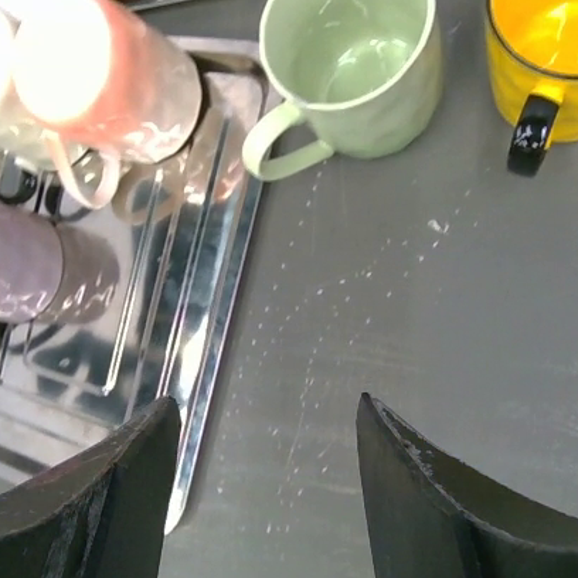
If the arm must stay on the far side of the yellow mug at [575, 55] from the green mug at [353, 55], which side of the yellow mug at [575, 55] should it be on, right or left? right
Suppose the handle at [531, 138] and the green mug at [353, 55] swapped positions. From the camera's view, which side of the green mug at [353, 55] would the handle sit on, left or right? left
